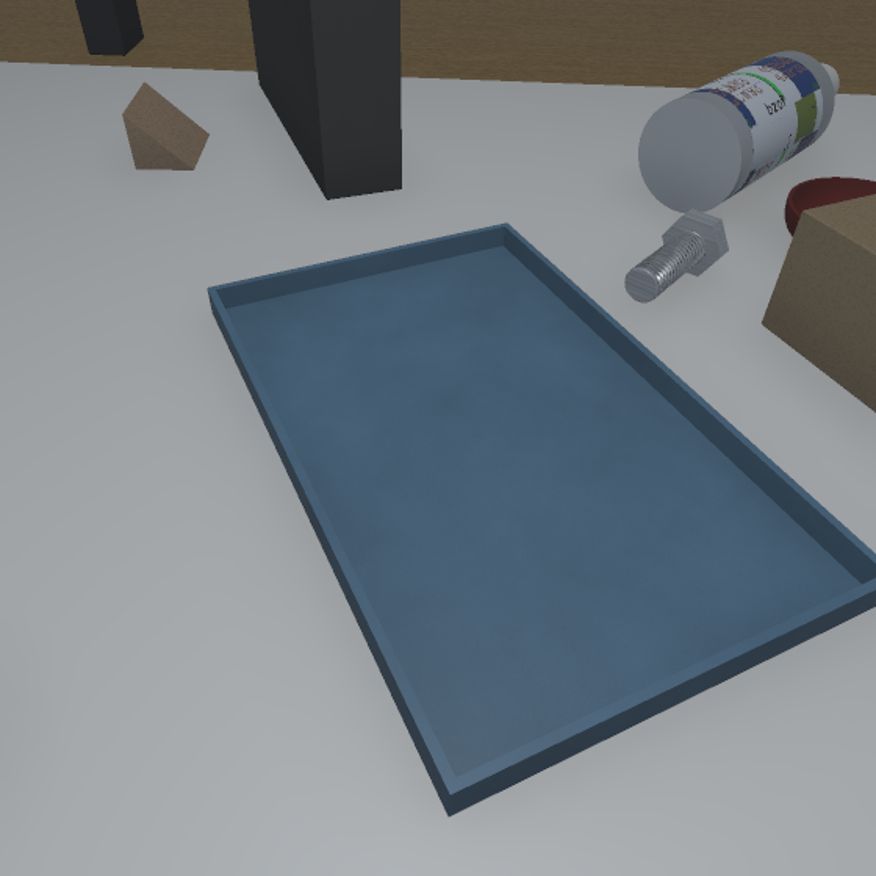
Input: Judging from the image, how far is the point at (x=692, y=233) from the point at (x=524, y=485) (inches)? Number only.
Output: 7.9
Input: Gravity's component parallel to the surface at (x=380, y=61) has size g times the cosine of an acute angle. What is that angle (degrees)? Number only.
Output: 0
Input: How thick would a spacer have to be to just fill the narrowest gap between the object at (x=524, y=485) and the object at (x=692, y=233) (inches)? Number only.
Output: 1.0
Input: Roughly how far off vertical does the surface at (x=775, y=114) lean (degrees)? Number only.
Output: 38
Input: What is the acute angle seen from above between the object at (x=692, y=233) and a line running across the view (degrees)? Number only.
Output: 49
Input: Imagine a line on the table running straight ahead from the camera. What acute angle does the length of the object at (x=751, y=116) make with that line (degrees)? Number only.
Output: 42
